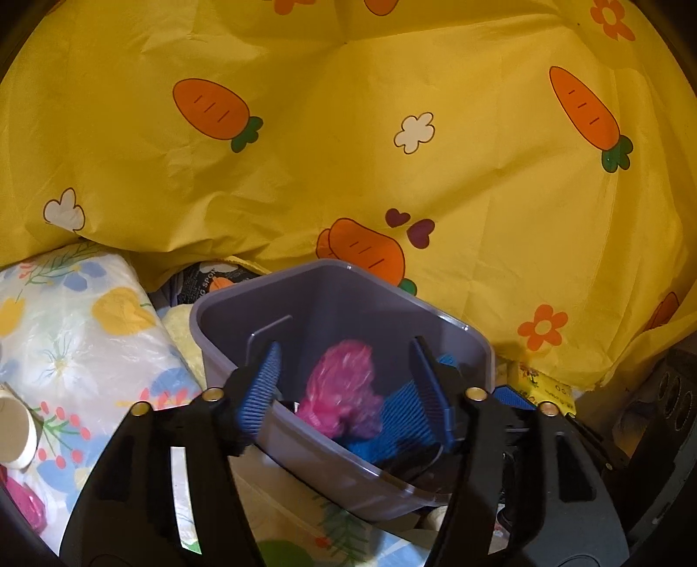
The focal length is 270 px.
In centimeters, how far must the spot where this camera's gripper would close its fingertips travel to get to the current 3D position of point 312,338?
25.0

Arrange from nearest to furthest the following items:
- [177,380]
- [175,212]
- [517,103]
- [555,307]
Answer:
[177,380] → [517,103] → [555,307] → [175,212]

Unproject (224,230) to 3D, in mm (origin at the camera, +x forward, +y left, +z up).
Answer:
(425, 210, 82)

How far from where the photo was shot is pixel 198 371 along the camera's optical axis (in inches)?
9.31

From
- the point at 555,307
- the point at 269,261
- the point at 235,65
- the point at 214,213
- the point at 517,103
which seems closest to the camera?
the point at 517,103

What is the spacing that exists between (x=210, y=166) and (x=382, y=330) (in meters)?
0.357

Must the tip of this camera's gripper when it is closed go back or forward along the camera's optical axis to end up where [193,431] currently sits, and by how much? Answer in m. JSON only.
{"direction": "back", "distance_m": 0.074}

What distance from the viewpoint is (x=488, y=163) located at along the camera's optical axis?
0.296 metres

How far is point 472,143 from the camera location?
0.968ft

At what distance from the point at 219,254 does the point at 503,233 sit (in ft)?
1.518

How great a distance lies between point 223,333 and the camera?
21.3 centimetres

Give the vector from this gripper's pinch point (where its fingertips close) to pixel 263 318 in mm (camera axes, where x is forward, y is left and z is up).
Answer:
(133, 84, -7)

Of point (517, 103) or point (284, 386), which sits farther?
point (284, 386)

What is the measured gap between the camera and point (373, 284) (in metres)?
0.331

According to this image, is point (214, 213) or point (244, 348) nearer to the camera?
point (244, 348)

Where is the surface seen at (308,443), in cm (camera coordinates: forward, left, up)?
(12.8, 2.1, -9.3)

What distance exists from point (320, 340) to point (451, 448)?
0.322 metres

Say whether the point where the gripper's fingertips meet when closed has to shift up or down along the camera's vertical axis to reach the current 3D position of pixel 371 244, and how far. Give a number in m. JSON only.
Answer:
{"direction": "up", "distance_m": 0.088}

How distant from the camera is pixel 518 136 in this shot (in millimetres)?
261

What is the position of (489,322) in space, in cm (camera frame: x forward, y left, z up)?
(37.3, -23.0, -7.1)

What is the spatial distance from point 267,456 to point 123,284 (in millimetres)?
247

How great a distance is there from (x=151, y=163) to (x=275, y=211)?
248 millimetres

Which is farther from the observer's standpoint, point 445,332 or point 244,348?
point 445,332

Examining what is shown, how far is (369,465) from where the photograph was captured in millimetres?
108

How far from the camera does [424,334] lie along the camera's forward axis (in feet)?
1.035

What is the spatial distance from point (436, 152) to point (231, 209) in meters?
0.345

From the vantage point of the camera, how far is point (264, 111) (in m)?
0.350
